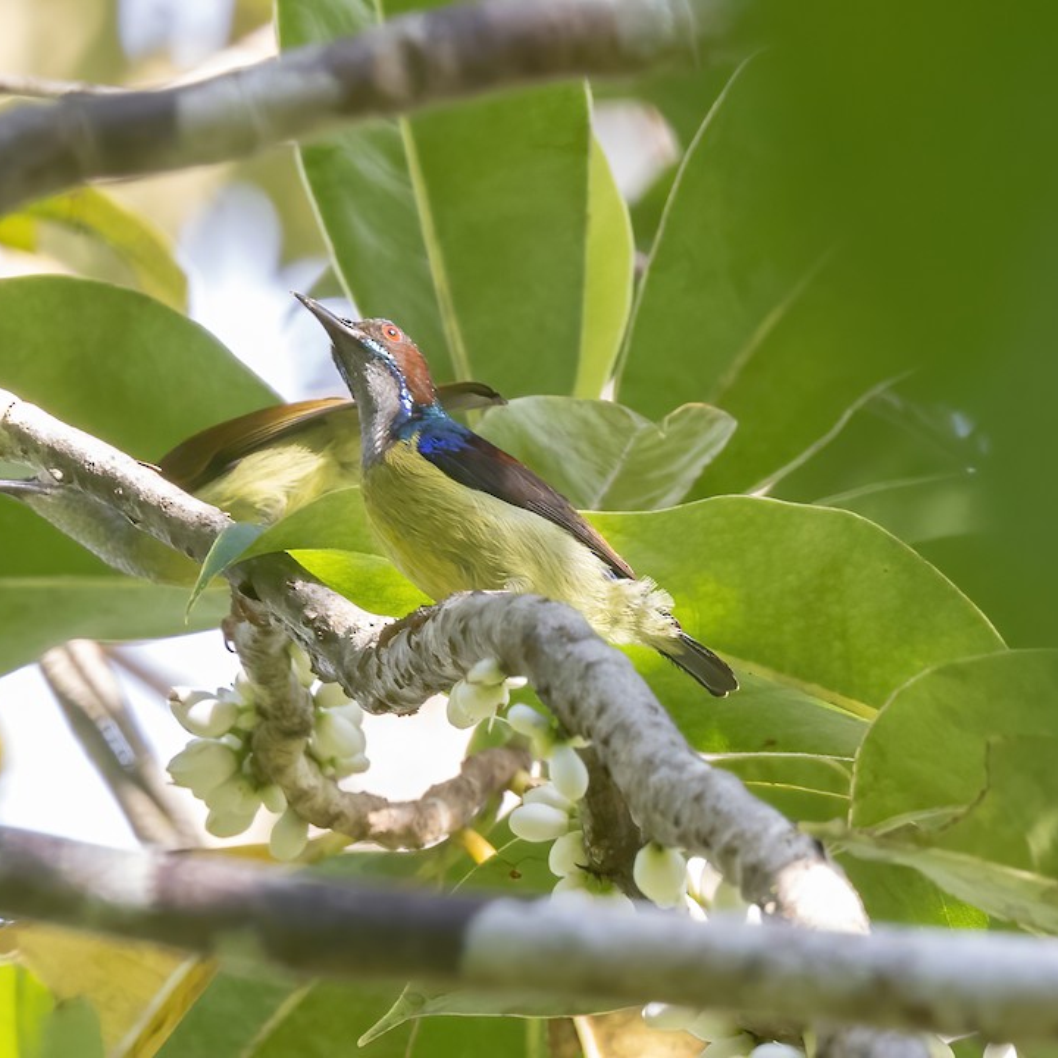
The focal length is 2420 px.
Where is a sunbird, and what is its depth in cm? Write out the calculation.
Position in the image: (487, 506)
Edge pixels: (296, 294), (726, 694)
Size in pixels = √((726 - 296)² + (694 - 294)²) = 587 px
Real size ≈ 12.5 cm
Distance = focal length · real size / size in pixels = 2420 · 12.5 / 587 = 51.5 cm
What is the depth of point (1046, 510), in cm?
24.4
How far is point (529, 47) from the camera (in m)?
0.290
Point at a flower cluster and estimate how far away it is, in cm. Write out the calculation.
Position in the image: (235, 769)
Edge pixels: (169, 770), (363, 741)
Size in pixels = √((363 - 169)² + (770 - 741)²) = 196 px
Real size ≈ 3.7 cm
Distance = focal length · real size / size in pixels = 2420 · 3.7 / 196 = 45.7 cm
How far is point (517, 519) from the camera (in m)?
0.505
